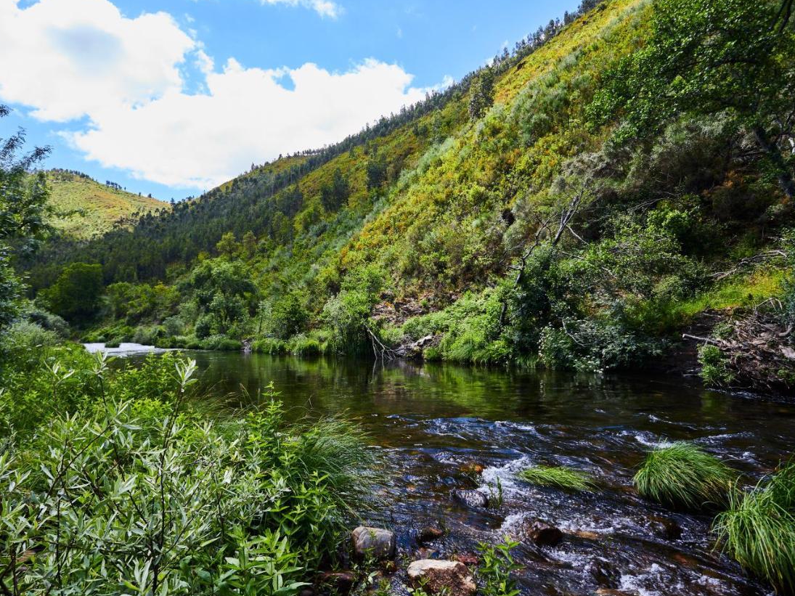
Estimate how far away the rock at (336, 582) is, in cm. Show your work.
Opposite edges: (319, 577), (357, 577)
True span ≈ 30.2 cm
Span in the image = 357 − 319 = 38 px
Focal length ≈ 390 px
Depth = focal length × true span ÷ span in the image = 390 × 30.2 ÷ 38 = 309.9 cm
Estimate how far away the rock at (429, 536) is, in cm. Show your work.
Opposite edges: (415, 536), (443, 531)
True span ≈ 30.0 cm
Span in the image = √((443 − 415)² + (536 − 531)²) = 28 px
Depth = focal length × true span ÷ span in the image = 390 × 30.0 ÷ 28 = 417.9 cm
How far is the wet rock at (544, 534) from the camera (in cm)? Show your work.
Opposite edges: (525, 525), (562, 540)
True span ≈ 41.4 cm
Span in the image = √((562 − 525)² + (540 − 525)²) = 40 px
Depth = focal length × true span ÷ span in the image = 390 × 41.4 ÷ 40 = 403.6 cm
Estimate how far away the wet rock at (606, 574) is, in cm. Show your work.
Opposite edges: (588, 572), (619, 572)
True span ≈ 28.2 cm
Span in the image = 619 − 588 = 31 px
Depth = focal length × true span ÷ span in the image = 390 × 28.2 ÷ 31 = 354.8 cm
